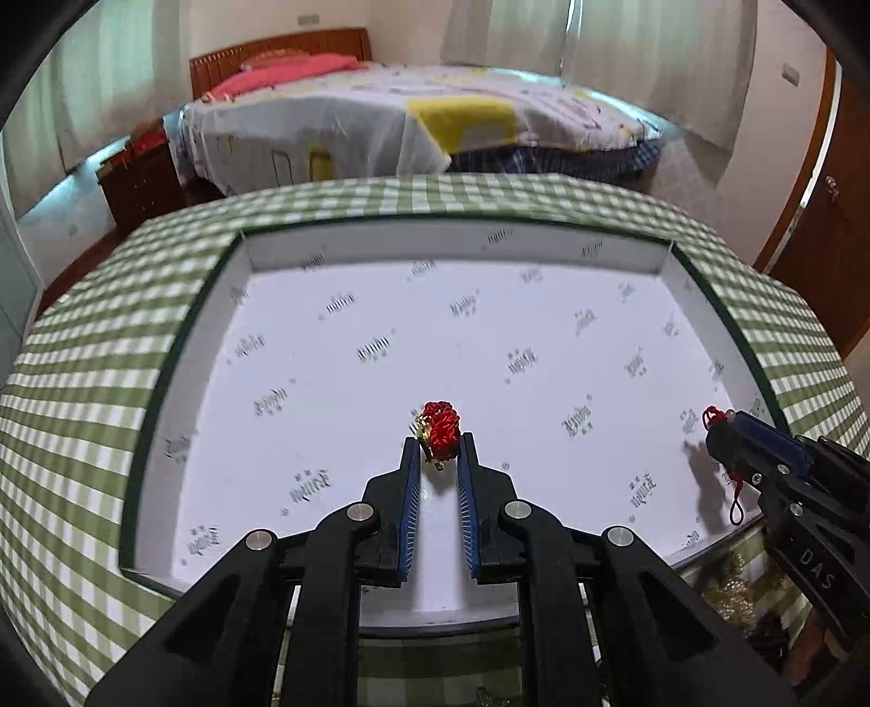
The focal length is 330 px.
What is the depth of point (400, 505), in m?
0.077
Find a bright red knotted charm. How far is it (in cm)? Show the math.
Position in the image: (442, 430)
Opposite edges: (420, 443), (459, 423)
Size in the image = √((459 − 420)² + (443 − 423)²) = 44 px
Real size ≈ 1.5 cm
Distance from the camera = focal length × real size ÷ size in the image = 330 × 1.5 ÷ 44 = 11.2 cm
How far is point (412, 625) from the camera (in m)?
0.094
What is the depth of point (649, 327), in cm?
19.3
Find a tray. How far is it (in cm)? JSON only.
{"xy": [327, 256], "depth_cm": 20.4}
